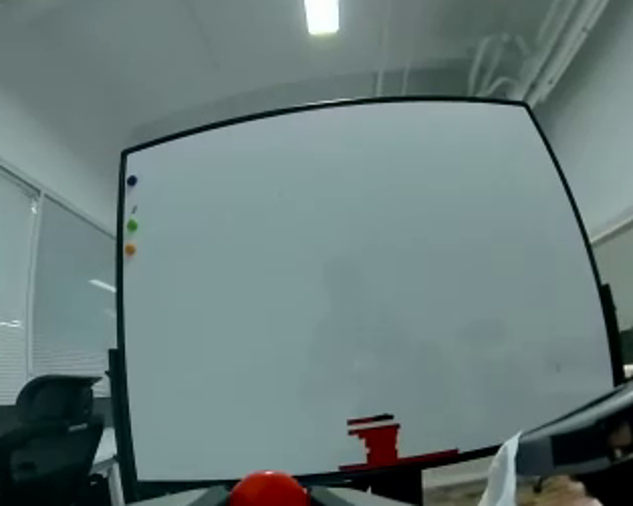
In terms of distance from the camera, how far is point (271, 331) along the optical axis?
23.67 inches

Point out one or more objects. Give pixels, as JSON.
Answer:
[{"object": "paper", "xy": [504, 480]}]

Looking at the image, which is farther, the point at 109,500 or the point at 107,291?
the point at 107,291

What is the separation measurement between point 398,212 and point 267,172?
31.8 centimetres

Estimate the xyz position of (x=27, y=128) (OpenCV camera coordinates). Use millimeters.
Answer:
(-1902, -1023, 1587)

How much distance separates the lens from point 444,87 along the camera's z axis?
3.146 metres

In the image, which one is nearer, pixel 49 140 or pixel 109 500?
pixel 109 500

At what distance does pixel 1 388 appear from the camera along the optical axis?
3.176 feet

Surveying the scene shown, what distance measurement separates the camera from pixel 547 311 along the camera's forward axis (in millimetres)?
635

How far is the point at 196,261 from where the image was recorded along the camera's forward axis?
661 millimetres

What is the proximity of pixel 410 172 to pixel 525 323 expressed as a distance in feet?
1.414

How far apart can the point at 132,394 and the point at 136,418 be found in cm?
5.6

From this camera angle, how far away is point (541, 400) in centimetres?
55.9

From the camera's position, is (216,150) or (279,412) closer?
(279,412)

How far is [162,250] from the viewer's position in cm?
67.2

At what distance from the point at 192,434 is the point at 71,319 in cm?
184.0

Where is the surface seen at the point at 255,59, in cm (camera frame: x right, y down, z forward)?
(-50.5, -183.0, 274.4)

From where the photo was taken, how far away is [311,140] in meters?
0.786
